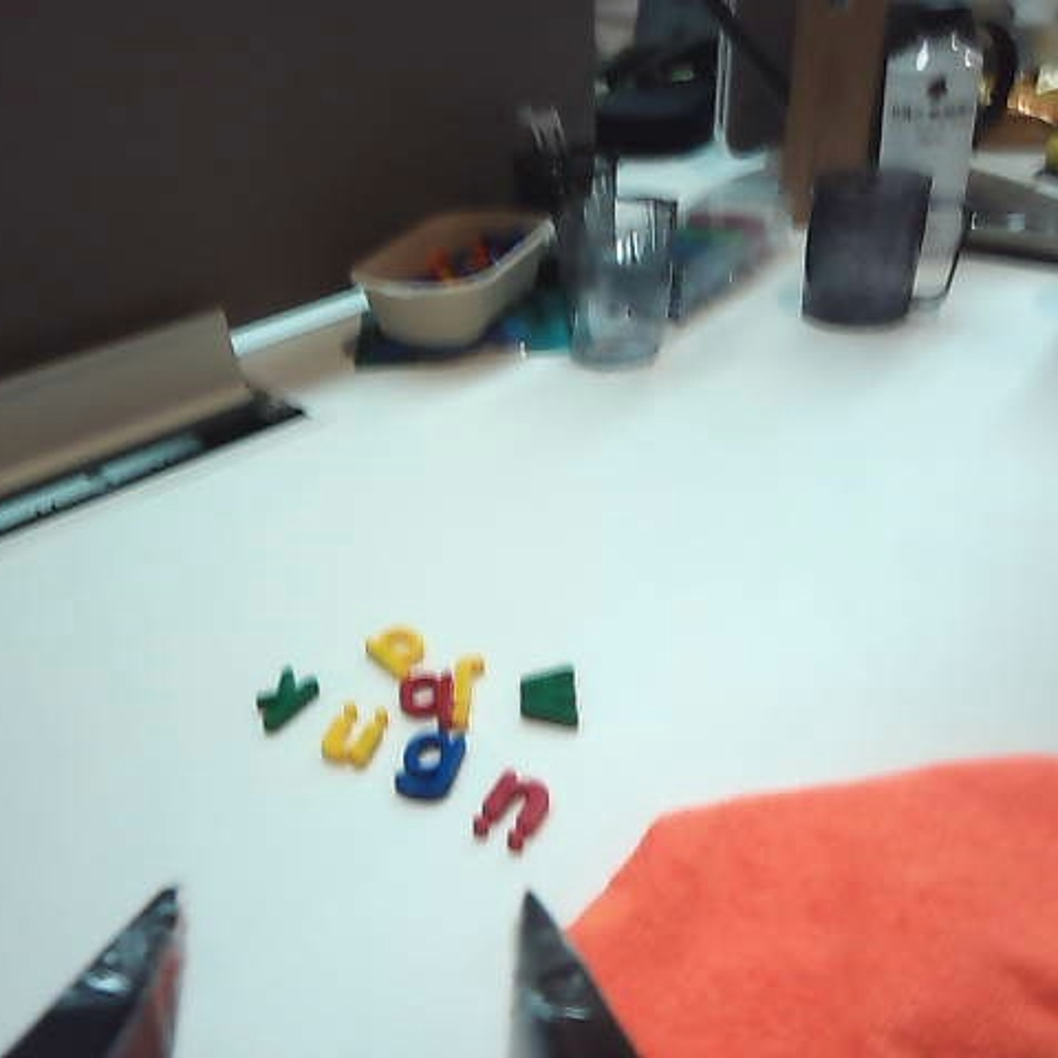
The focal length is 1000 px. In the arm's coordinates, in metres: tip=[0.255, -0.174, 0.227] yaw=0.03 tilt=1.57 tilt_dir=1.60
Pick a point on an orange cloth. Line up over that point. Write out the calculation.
Orange cloth: pixel (926, 913)
Spot straight below the gripper: below the image
Offset right in the image: about 0.121 m
Offset up in the image: about 0.142 m
Image right, in the arm's axes = (cos(yaw), sin(yaw)) = (cos(0.03), sin(0.03)) = (1.000, 0.030)
Image up, in the arm's axes = (-sin(yaw), cos(yaw)) = (-0.030, 1.000)
Move = offset right * image right + offset up * image up = 0.121 * (1.000, 0.030) + 0.142 * (-0.030, 1.000) = (0.117, 0.146) m
Target = tip + move = (0.255, -0.174) + (0.117, 0.146) = (0.372, -0.028) m
Length of the move = sqrt(0.117^2 + 0.146^2) = 0.187 m
Already lined up (within 0.02 m)? 0.187 >= 0.02, so no
